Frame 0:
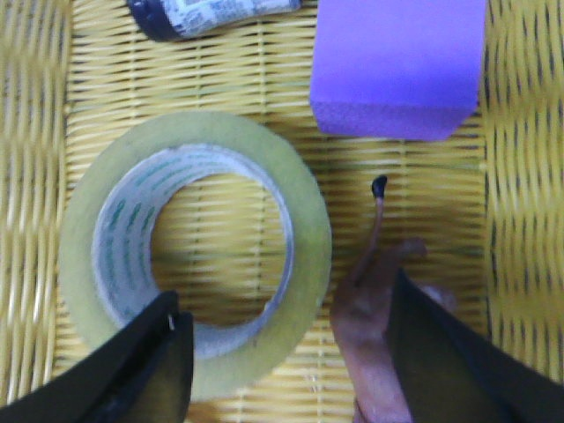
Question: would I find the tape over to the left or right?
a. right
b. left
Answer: b

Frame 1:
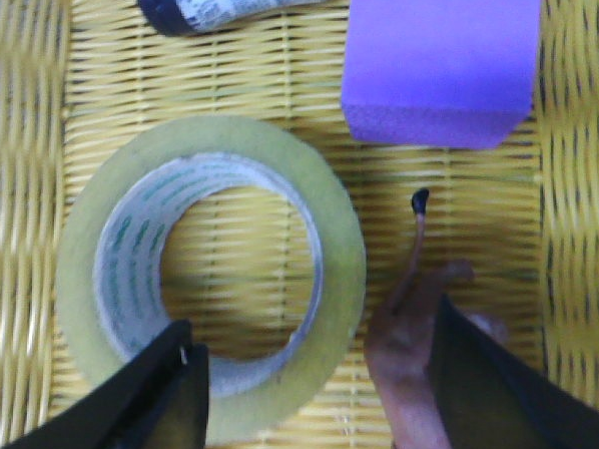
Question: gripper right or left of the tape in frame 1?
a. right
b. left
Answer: a

